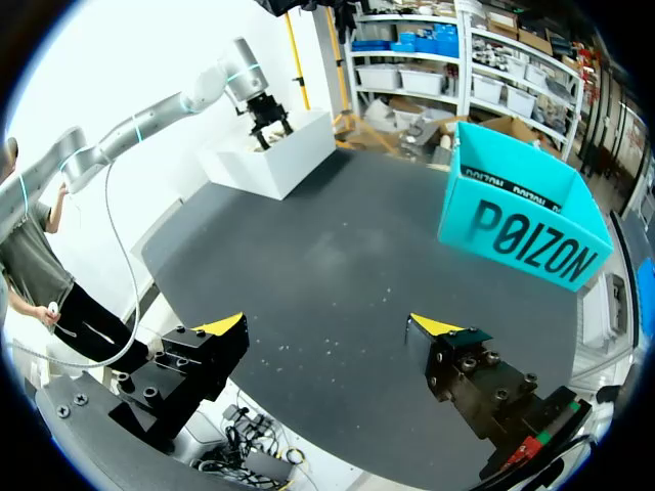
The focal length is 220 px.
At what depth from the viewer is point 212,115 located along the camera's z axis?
4.157 ft

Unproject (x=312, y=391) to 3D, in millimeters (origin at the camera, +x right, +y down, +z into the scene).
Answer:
(-24, 214, 260)

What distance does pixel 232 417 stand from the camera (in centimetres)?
66.3

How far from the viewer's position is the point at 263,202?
554mm

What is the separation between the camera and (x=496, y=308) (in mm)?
278

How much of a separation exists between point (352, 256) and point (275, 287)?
15.4 cm

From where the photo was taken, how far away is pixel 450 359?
0.211 feet

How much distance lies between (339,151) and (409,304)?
1.751 feet

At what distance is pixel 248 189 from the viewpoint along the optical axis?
0.587m

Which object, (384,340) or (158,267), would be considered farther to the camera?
(158,267)

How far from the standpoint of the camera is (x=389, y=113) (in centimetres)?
211.0

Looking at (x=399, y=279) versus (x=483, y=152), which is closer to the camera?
(x=399, y=279)

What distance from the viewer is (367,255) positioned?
0.397 meters

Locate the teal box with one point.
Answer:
[521, 235]

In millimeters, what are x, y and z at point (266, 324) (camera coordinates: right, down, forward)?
(-106, 138, 339)

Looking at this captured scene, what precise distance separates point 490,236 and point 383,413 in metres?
0.335

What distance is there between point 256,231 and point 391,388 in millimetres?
422

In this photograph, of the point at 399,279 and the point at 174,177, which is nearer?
the point at 399,279
